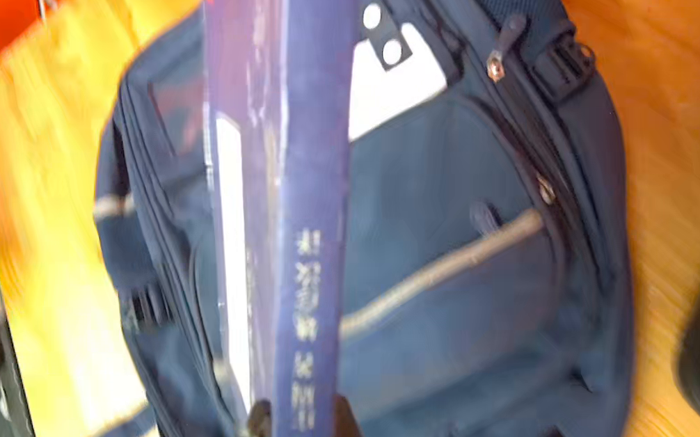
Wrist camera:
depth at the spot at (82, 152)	0.477 m
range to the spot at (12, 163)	0.500 m
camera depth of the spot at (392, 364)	0.290 m
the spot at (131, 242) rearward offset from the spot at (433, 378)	0.106 m
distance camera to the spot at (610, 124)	0.308 m
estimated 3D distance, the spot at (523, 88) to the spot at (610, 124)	0.055 m
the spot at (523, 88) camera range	0.323 m
